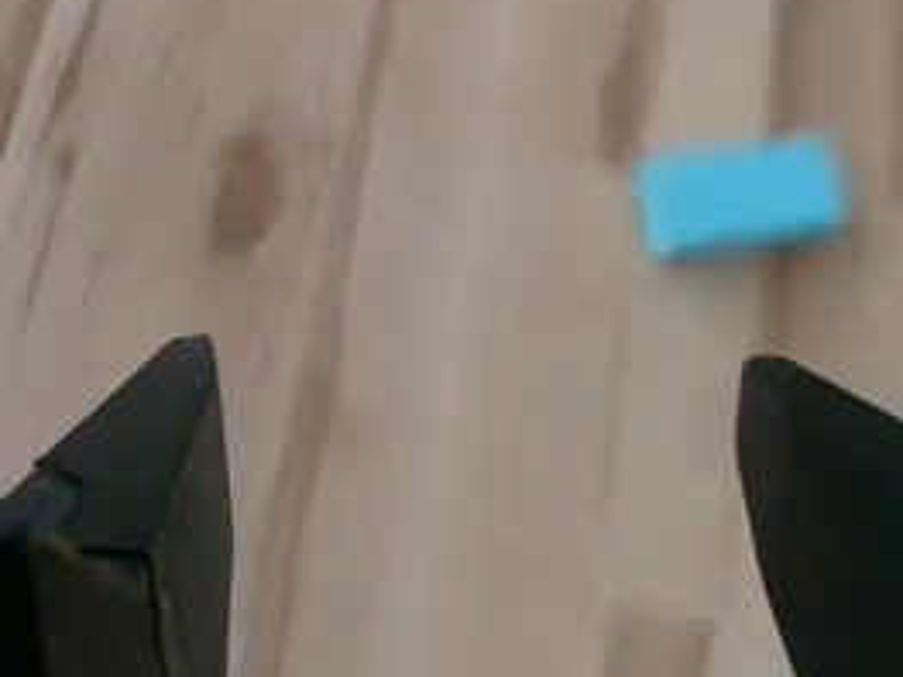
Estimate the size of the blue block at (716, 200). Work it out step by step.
Actual span ≈ 6.2 cm
Endpoints: (641, 211), (842, 183)
Apparent span = √((842 - 641)² + (211 - 183)²) = 203 px
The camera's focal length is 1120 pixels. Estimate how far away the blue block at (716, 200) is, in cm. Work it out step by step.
Distance = focal length · actual span / apparent span = 1120 · 6.2 / 203 = 34.2 cm
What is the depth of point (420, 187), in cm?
31.7
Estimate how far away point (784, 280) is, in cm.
33.8
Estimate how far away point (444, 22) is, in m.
0.335
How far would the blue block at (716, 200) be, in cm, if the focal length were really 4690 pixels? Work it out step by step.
Distance = focal length · actual span / apparent span = 4690 · 6.2 / 203 = 143.2 cm
